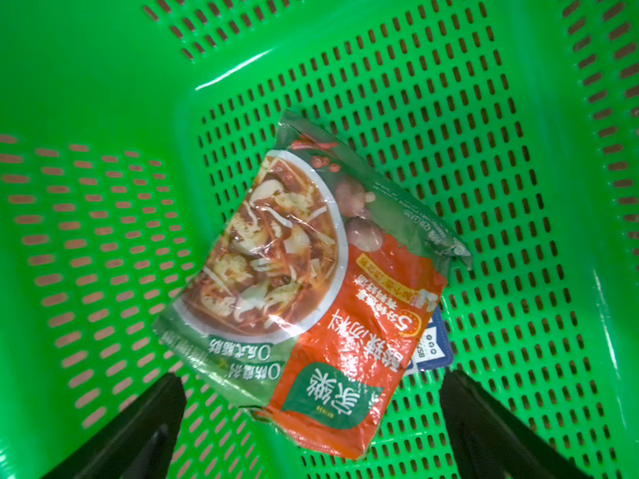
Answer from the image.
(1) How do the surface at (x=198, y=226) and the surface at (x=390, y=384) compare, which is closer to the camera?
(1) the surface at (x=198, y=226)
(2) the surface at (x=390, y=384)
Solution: (2)
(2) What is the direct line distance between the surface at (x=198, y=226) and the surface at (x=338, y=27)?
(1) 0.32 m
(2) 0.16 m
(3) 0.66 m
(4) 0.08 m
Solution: (2)
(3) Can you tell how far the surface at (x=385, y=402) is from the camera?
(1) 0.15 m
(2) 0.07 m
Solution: (1)
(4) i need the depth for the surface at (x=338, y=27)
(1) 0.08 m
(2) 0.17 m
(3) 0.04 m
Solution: (2)
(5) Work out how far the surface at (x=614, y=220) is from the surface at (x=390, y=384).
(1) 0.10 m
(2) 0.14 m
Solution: (2)
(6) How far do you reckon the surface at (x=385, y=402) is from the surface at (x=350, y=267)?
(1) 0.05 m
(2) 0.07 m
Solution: (2)
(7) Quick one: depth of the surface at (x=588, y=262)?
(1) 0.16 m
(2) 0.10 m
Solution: (1)
